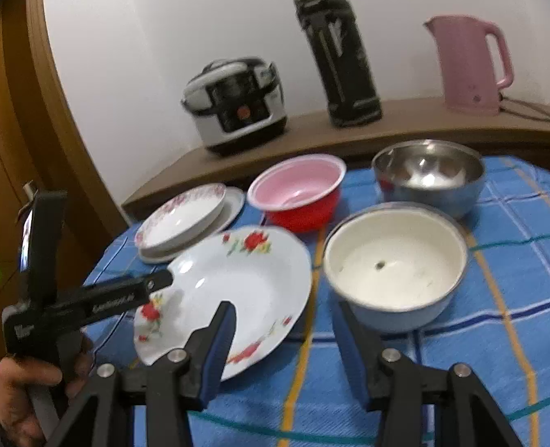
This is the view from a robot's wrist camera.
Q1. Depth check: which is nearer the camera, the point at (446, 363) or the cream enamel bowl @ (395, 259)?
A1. The point at (446, 363).

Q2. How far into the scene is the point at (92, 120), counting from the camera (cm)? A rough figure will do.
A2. Approximately 50 centimeters.

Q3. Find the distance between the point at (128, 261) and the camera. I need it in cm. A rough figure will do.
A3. Approximately 38 centimeters.

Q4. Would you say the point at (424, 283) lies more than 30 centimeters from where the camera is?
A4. No.

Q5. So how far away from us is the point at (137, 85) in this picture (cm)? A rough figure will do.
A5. Approximately 65 centimeters.

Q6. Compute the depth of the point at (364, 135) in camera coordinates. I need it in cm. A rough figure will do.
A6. Approximately 39 centimeters.

